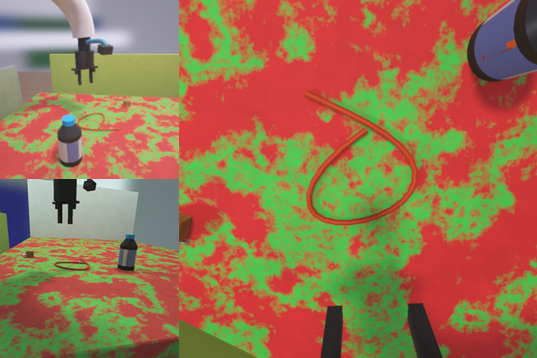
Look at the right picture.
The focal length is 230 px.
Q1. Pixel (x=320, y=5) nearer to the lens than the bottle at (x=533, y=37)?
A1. No.

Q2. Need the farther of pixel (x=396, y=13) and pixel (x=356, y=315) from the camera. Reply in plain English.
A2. Pixel (x=356, y=315) is more distant.

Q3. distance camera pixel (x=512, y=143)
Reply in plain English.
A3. Roughly 24.9 cm from the viewpoint.

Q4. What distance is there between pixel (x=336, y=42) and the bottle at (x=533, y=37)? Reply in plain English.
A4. The distance is about 15.8 cm.

